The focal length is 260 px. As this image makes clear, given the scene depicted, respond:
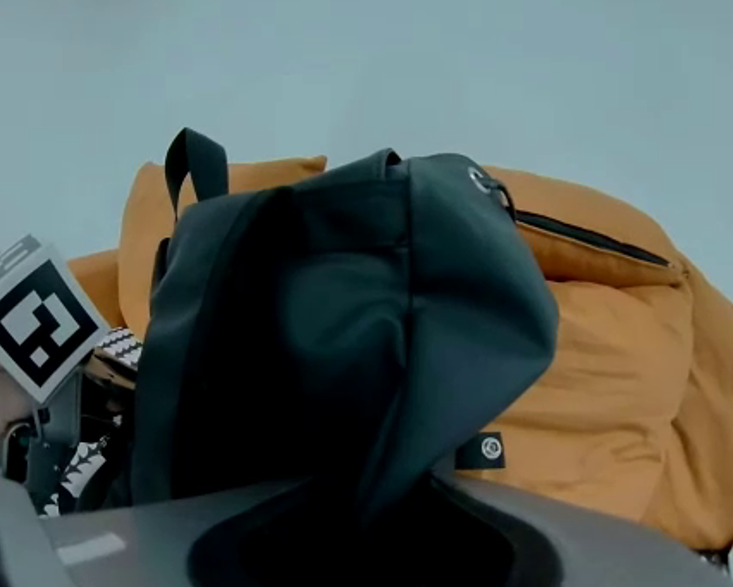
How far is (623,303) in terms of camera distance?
18.5cm

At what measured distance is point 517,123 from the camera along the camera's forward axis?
35.8cm

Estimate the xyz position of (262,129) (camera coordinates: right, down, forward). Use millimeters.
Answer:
(-214, -342, 497)

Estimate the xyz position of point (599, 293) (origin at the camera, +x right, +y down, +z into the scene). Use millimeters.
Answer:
(223, -10, 199)

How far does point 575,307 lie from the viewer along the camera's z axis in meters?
0.19

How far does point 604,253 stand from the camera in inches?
8.21

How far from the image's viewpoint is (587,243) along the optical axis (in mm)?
214

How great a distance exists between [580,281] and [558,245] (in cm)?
5.4

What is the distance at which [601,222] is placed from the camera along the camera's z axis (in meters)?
0.21

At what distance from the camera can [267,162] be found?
0.33 meters

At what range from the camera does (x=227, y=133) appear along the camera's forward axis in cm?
52.6

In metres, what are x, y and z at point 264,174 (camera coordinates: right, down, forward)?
(-0.129, -0.153, 0.318)

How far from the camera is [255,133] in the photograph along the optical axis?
503mm

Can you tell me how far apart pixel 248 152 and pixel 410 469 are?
0.64m
